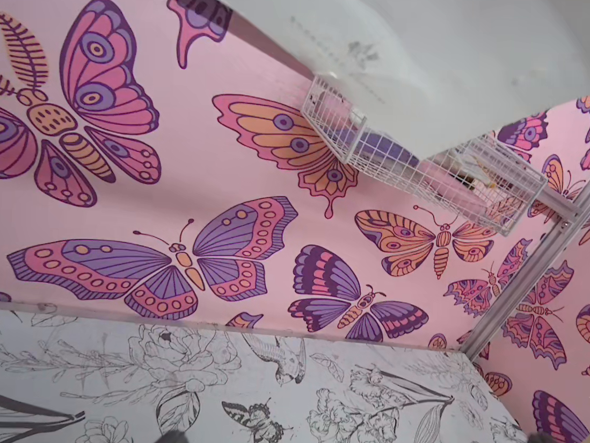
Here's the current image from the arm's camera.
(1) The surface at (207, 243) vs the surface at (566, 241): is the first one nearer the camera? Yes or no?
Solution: Yes
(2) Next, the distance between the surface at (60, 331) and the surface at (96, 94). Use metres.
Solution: roughly 0.251 m
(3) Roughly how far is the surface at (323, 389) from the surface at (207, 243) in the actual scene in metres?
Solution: About 0.266 m apart.
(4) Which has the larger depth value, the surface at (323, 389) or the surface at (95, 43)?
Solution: The surface at (323, 389) is further.
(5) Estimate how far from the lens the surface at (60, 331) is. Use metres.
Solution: I'd estimate 0.459 m.
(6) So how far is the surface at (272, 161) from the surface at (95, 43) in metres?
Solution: Somewhere around 0.200 m.
